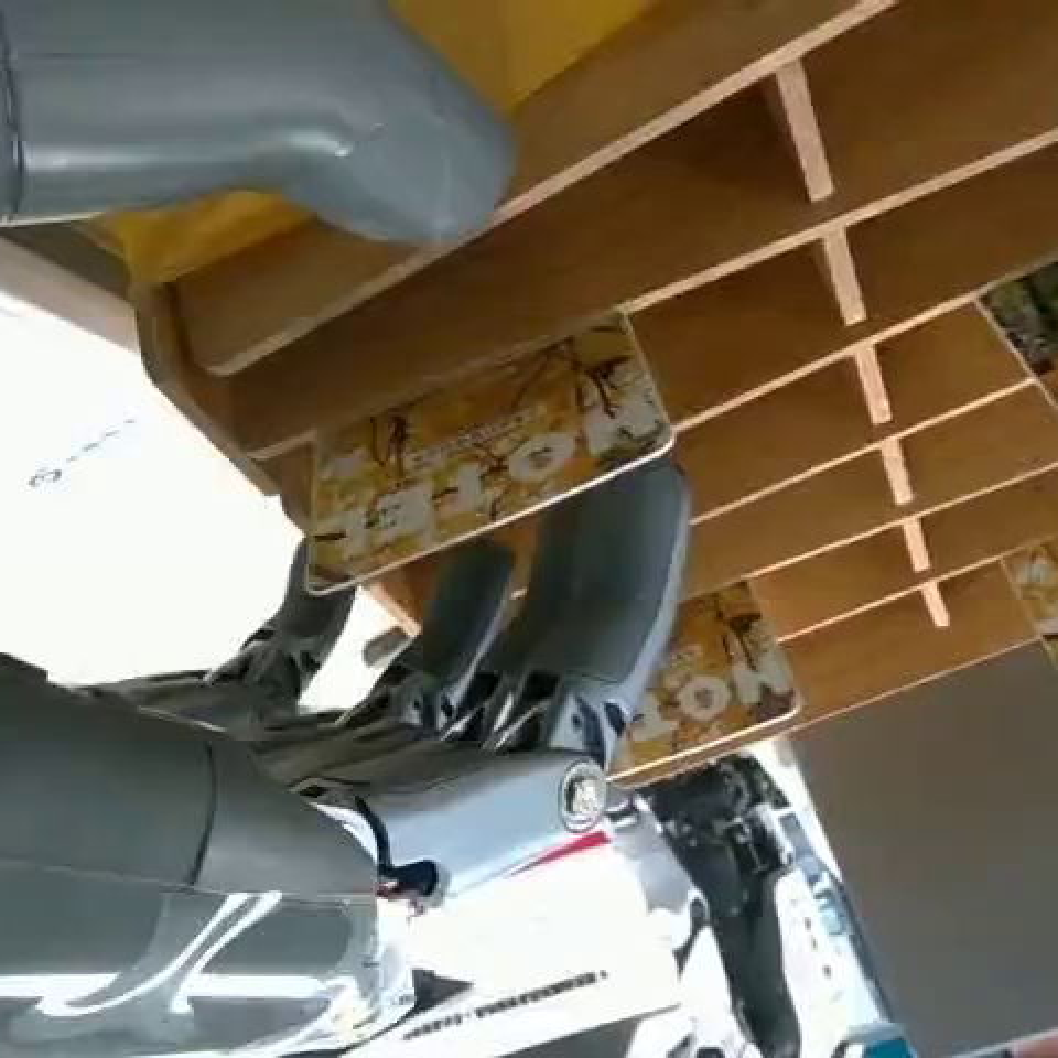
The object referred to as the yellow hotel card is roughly 2.2 inches long.
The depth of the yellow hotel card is 5.6 inches.
